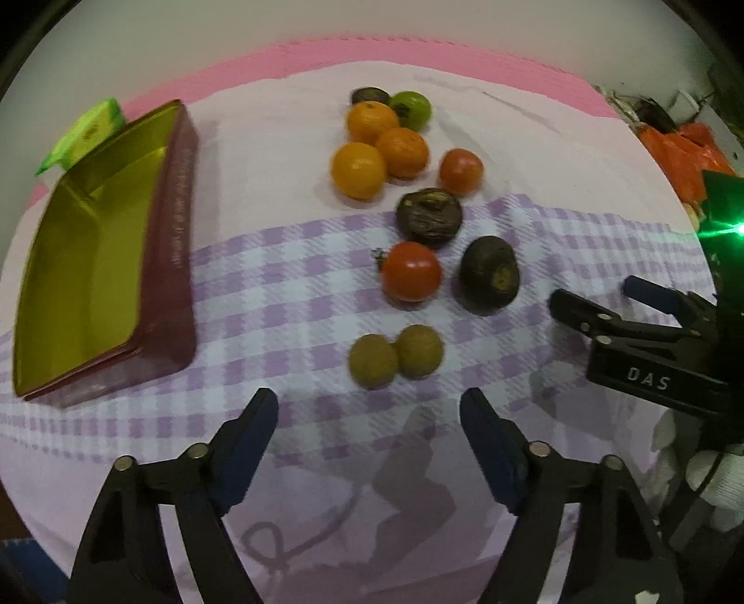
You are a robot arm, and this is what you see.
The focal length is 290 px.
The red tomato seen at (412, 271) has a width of 3.0 cm.
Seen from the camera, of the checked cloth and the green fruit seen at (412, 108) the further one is the green fruit.
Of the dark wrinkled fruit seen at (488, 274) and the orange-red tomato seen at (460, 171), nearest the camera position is the dark wrinkled fruit.
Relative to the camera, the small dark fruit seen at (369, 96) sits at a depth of 19.6 cm.
